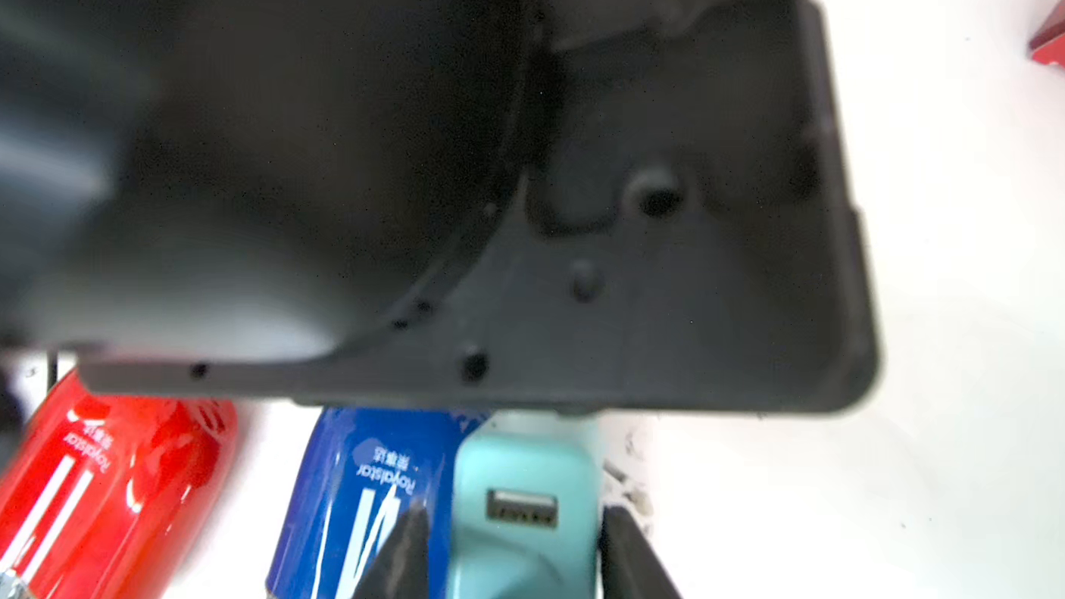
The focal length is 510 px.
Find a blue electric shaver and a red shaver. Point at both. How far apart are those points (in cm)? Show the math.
Blue electric shaver: at (360, 495), depth: about 12.8 cm
Red shaver: at (98, 503), depth: about 13.3 cm
Gap across the image: about 7.0 cm
Depth gap = 13.3 - 12.8 = 0.5 cm
Total distance = sqrt(gap across the image^2 + depth gap^2) = sqrt(7.0^2 + 0.5^2) = 7.0 cm
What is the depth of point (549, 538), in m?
0.080
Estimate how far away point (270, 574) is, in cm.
13.2
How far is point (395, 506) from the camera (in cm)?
12.8
